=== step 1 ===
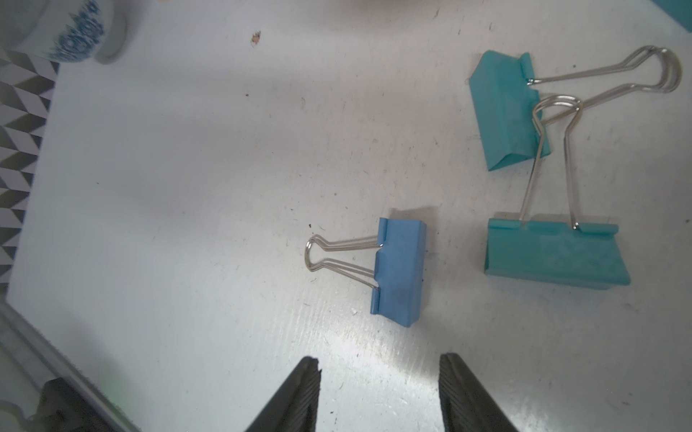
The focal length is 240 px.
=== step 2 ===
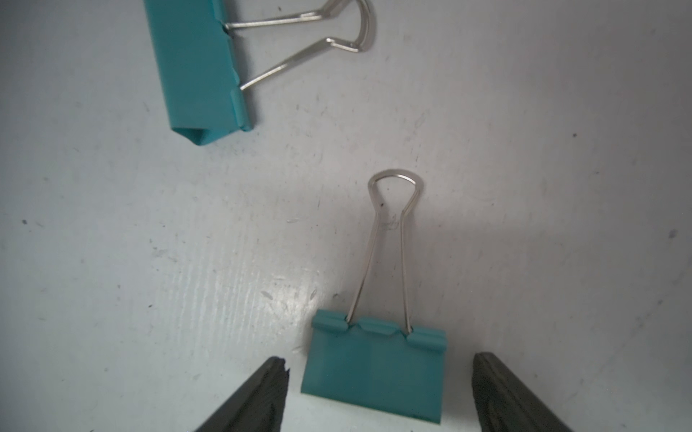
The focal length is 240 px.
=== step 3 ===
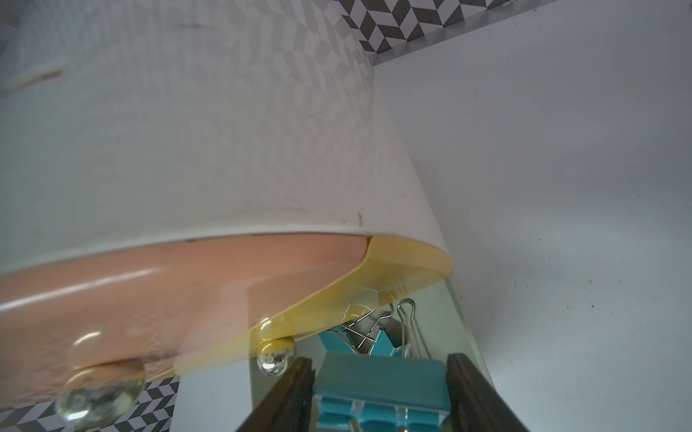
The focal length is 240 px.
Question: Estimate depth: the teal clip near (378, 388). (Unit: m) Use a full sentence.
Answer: By my estimate, the teal clip near (378, 388) is 0.079 meters from the camera.

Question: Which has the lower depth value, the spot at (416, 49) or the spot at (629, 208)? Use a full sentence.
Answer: For the spot at (416, 49) versus the spot at (629, 208), closer to the camera is the spot at (629, 208).

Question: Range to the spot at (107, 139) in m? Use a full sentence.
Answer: The spot at (107, 139) has a depth from the camera of 0.052 meters.

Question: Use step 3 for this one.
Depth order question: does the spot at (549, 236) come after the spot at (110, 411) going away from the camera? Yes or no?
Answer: yes

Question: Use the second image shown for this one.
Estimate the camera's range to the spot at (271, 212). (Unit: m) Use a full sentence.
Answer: Seen from the camera, the spot at (271, 212) lies at a depth of 0.098 meters.

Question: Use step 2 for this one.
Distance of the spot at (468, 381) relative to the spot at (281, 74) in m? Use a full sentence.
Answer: The distance from the spot at (281, 74) to the spot at (468, 381) is 0.129 meters.

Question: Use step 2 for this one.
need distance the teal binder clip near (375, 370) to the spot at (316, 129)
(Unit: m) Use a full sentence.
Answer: The segment joining the teal binder clip near (375, 370) and the spot at (316, 129) has a length of 0.086 meters.

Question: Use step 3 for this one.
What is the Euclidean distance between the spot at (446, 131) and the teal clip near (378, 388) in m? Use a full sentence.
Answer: The actual distance between the spot at (446, 131) and the teal clip near (378, 388) is close to 0.239 meters.

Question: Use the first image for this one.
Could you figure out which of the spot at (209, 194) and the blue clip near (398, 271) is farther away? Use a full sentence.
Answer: Between the spot at (209, 194) and the blue clip near (398, 271), the more distant from the lens is the spot at (209, 194).

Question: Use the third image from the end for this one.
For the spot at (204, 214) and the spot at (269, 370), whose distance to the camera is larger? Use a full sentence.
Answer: When the spot at (204, 214) and the spot at (269, 370) are compared by camera distance, the farther is the spot at (204, 214).

